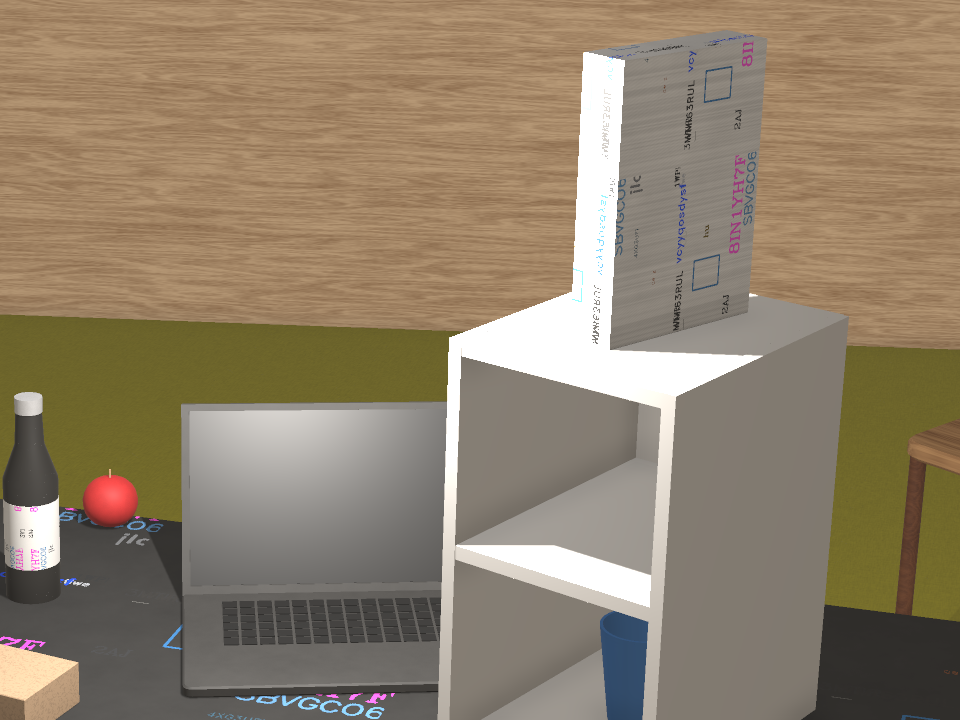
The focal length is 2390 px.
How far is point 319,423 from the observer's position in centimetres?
268.7

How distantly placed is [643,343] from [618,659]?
0.328 metres

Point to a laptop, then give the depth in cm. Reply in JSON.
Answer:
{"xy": [312, 547], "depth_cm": 265.7}

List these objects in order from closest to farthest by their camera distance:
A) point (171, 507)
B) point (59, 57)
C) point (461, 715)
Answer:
1. point (461, 715)
2. point (171, 507)
3. point (59, 57)

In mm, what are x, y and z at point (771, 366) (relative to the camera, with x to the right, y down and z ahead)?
(268, 6, 2198)

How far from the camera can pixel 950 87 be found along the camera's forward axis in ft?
18.910

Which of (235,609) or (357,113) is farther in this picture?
(357,113)

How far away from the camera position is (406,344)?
5.862 m

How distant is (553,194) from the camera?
5.864 meters

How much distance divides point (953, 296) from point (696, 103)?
12.710 ft

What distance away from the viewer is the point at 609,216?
2.148 metres

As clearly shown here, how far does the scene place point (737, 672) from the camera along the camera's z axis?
2.276 metres

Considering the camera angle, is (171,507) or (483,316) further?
(483,316)

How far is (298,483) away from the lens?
267.0cm

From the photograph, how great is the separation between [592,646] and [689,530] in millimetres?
408

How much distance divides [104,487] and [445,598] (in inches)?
26.54

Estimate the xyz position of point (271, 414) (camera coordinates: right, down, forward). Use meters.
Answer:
(-0.234, 0.061, 2.682)

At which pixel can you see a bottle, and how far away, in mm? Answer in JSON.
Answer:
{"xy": [31, 510], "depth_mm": 2587}

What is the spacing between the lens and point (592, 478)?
2.437 metres
